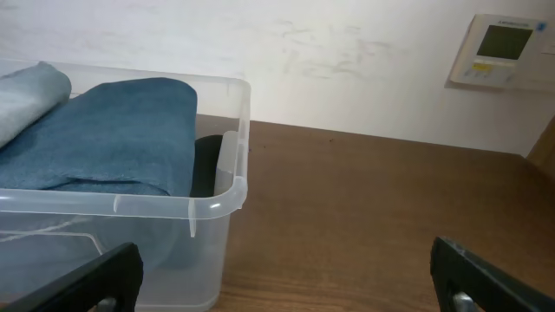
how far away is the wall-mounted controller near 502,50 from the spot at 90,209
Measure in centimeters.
65.9 centimeters
